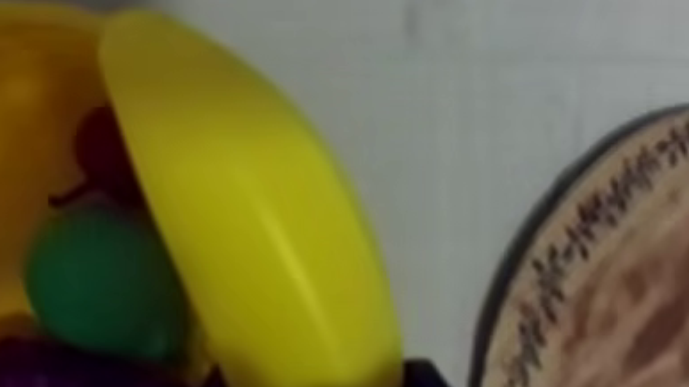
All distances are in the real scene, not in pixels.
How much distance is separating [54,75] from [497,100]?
0.748 feet

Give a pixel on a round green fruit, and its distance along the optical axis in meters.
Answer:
(102, 282), 0.285 meters

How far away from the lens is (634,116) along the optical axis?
37.2 cm

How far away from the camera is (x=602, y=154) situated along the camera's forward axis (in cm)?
37.2

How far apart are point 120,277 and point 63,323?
37 mm

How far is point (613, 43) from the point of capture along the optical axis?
0.368 meters

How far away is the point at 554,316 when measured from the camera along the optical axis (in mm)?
360

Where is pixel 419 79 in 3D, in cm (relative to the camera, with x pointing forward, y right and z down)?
(35.9, 4.0, -6.0)

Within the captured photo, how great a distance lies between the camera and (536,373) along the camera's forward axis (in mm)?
360

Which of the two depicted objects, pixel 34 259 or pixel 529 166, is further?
pixel 529 166

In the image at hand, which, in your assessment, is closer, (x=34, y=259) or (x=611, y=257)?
(x=34, y=259)

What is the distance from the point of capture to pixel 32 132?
31.1 centimetres

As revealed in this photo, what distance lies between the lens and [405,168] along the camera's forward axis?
1.183 feet

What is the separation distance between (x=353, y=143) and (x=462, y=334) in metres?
0.119

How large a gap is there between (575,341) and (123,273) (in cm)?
24.3

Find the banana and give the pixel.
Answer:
(241, 234)

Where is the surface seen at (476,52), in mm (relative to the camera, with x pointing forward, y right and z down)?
(361, 71, -75)

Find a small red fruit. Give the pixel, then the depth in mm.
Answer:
(102, 150), 305 mm

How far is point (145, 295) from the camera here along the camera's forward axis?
0.955 ft
